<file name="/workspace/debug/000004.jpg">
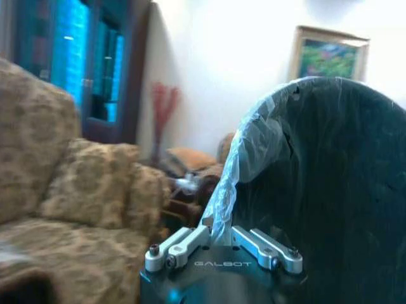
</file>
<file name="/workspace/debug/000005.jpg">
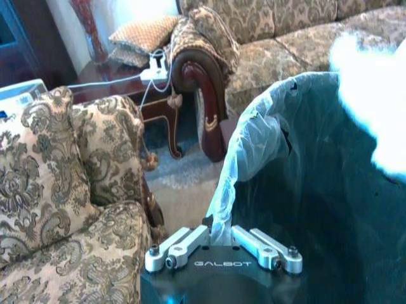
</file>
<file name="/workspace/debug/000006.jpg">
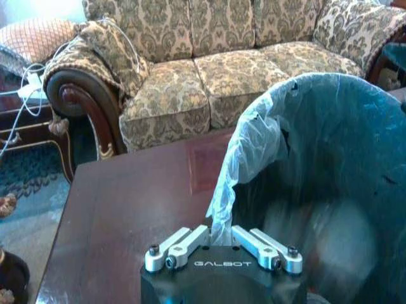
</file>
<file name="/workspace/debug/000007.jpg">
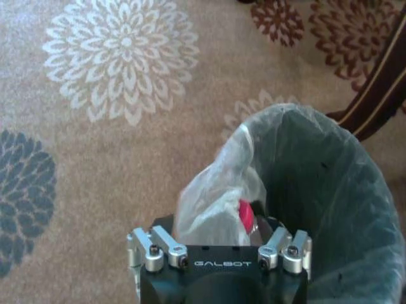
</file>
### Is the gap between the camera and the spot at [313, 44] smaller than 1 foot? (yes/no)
no

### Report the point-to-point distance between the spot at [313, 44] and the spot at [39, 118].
Just about 2.9 feet.

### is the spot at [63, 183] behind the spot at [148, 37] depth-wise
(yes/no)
no

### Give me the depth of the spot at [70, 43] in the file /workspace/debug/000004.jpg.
Estimated at 8.0 feet.

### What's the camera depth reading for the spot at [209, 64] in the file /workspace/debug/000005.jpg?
Somewhere near 4.0 feet.

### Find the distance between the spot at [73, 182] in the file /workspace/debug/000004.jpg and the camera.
Estimated at 3.6 feet.

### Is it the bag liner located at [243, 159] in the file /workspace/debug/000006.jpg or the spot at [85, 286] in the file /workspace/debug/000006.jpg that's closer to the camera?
The closer one is the bag liner located at [243, 159] in the file /workspace/debug/000006.jpg.

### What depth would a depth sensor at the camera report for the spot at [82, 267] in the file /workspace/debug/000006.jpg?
It's roughly 1.7 feet from the lens.

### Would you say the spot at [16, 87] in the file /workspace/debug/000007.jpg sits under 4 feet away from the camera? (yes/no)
yes

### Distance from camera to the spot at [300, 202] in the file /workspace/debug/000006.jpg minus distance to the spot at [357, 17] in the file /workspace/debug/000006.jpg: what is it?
Just about -3.8 feet.

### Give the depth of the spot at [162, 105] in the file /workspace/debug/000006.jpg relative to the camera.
Looks like 3.8 feet.

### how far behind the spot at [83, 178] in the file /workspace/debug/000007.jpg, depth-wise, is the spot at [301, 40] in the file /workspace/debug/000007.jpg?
Around 1.0 feet, I think.

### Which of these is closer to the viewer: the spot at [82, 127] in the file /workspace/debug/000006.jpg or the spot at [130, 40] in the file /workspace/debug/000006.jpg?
Closer: the spot at [82, 127] in the file /workspace/debug/000006.jpg

